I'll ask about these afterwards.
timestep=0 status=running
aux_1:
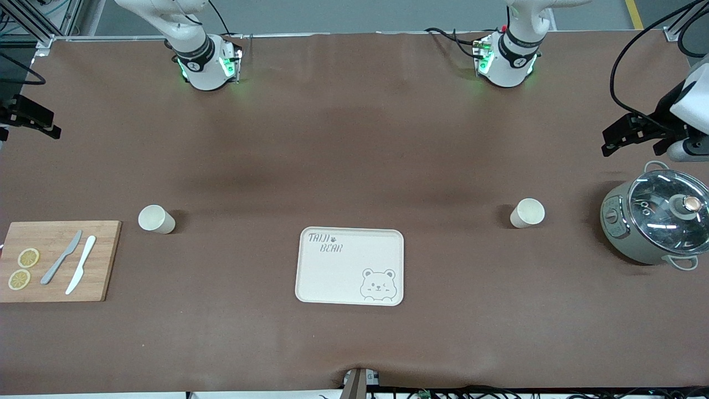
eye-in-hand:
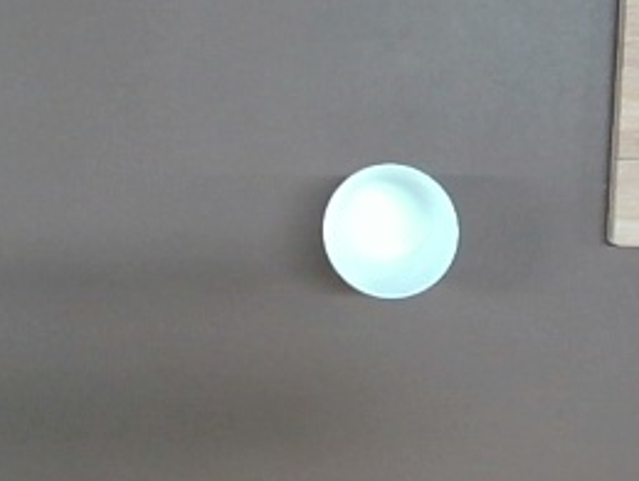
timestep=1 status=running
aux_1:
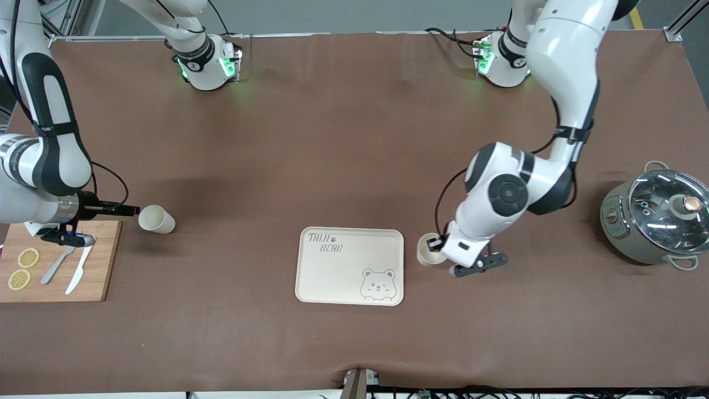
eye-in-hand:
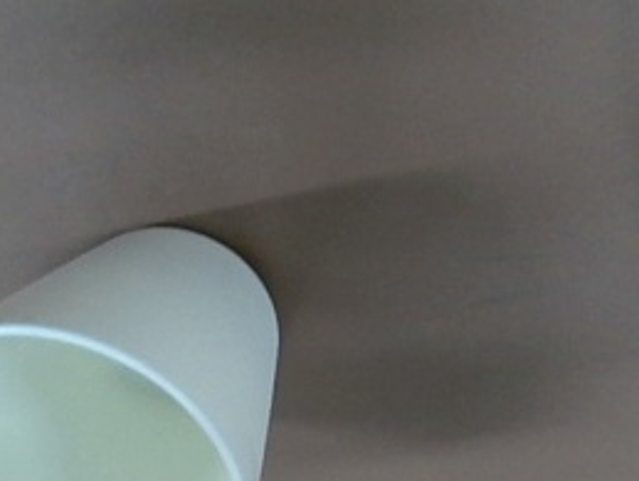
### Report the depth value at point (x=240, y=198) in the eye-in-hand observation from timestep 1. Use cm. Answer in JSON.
{"value_cm": 24.3}

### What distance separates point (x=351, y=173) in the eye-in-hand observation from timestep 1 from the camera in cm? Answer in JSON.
{"value_cm": 23.6}

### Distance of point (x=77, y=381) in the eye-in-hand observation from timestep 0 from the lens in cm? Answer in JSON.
{"value_cm": 64.7}

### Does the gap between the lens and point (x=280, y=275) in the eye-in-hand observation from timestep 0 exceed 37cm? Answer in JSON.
{"value": true}

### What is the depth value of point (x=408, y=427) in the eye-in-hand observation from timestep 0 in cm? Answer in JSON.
{"value_cm": 63.6}

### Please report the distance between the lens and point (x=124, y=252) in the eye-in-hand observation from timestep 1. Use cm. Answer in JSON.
{"value_cm": 22.6}

